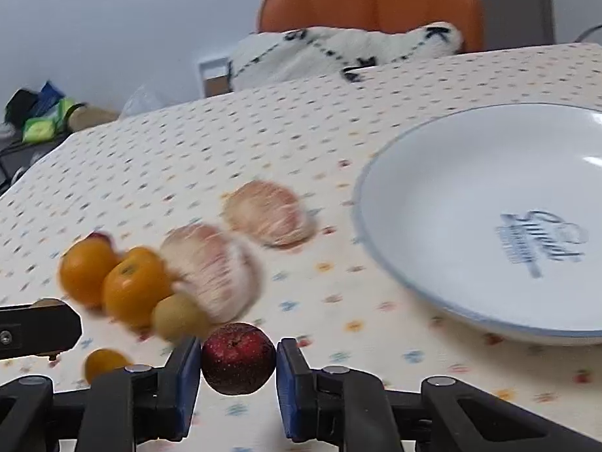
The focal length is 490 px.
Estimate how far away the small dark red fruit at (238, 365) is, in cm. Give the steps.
Physical span ≈ 2.0 cm
Edge pixels: (238, 322), (238, 395)
Span in pixels = 395 − 322 = 73 px
Depth = focal length × physical span / span in pixels = 490 × 2.0 / 73 = 13.4 cm
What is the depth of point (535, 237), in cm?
22.7
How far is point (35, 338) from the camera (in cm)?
13.8
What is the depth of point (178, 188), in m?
0.406
